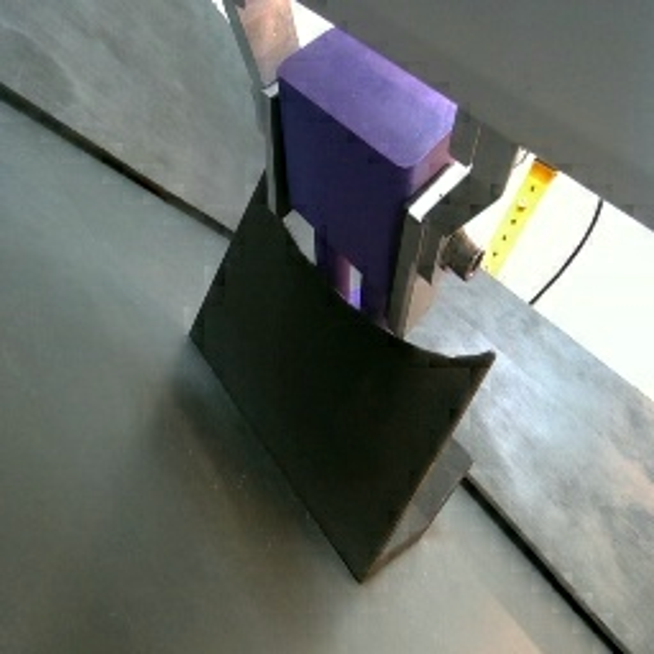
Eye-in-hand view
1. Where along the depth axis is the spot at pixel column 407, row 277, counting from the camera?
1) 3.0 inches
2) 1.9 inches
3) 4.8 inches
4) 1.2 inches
3)
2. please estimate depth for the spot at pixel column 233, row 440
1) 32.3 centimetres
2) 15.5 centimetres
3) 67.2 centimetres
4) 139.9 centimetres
2)
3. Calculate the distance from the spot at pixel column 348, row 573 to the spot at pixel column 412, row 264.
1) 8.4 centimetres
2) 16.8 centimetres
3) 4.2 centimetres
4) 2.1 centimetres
1)
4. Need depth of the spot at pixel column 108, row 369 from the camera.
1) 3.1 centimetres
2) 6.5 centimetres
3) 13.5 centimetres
3)
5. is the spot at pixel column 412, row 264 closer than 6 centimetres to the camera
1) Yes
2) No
2)
